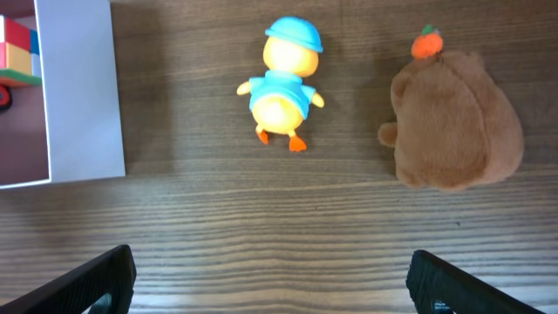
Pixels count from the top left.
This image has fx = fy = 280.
For a robot that picked up the blue hat, which way would it carry it to reach the brown plush toy, left or right in the frame? right
Determine if the brown plush toy sits right or left of the duck in the picture. right
Relative to the photo, should the brown plush toy be pushed down or up so it arrives at the blue hat? up
